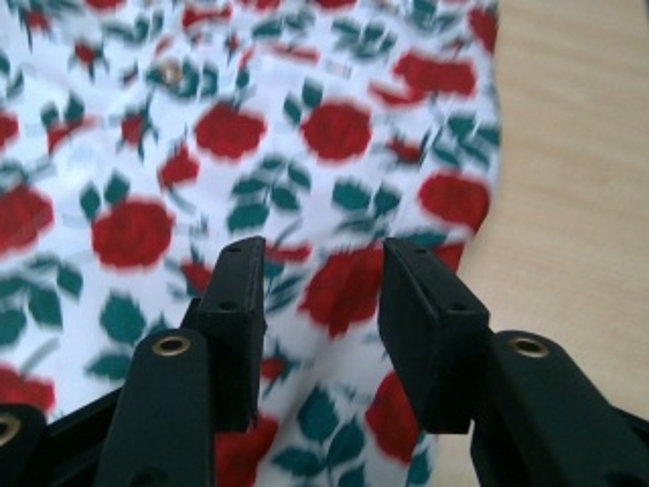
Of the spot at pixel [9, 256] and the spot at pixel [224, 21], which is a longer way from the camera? Comparing the spot at pixel [224, 21] and the spot at pixel [9, 256], the more distant object is the spot at pixel [224, 21].
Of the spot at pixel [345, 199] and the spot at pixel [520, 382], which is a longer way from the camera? Comparing the spot at pixel [520, 382] and the spot at pixel [345, 199], the more distant object is the spot at pixel [345, 199].
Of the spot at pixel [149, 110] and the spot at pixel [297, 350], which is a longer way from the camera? Comparing the spot at pixel [297, 350] and the spot at pixel [149, 110], the more distant object is the spot at pixel [149, 110].
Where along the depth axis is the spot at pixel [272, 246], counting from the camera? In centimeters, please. Measured from the camera, the spot at pixel [272, 246] is 17.6 centimetres away.
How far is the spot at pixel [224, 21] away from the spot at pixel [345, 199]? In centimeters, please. A string stretched from the spot at pixel [224, 21] to the spot at pixel [345, 199] would measure 13.4 centimetres.
